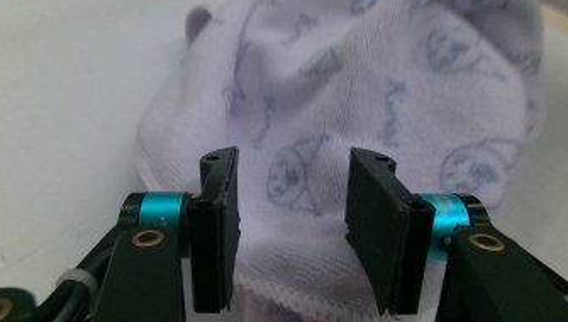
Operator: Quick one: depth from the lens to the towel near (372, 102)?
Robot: about 17.5 cm
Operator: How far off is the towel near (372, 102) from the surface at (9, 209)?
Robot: about 16.9 cm
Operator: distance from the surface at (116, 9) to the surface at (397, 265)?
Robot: about 26.0 cm
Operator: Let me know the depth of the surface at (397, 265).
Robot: about 8.1 cm
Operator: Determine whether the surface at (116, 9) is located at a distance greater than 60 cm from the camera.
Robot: nope
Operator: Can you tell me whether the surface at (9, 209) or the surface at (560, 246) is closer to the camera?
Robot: the surface at (9, 209)
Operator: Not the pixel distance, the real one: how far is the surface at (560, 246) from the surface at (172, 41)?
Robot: about 25.4 cm
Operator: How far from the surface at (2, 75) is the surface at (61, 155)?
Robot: about 7.2 cm
